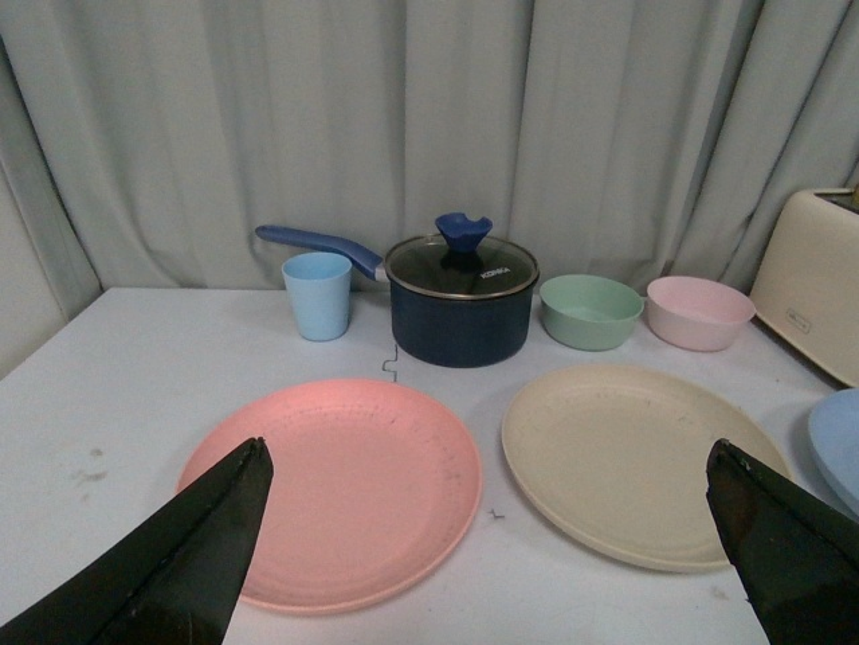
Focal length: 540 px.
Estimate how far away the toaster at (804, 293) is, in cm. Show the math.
Actual size: about 18.4 cm
Endpoints: (804, 191), (804, 355)
Apparent size = 355 - 191 = 164 px
Distance = focal length * actual size / apparent size = 540 * 18.4 / 164 = 60.6 cm
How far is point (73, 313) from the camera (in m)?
0.647
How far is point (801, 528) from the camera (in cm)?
7.7
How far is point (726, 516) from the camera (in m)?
0.093
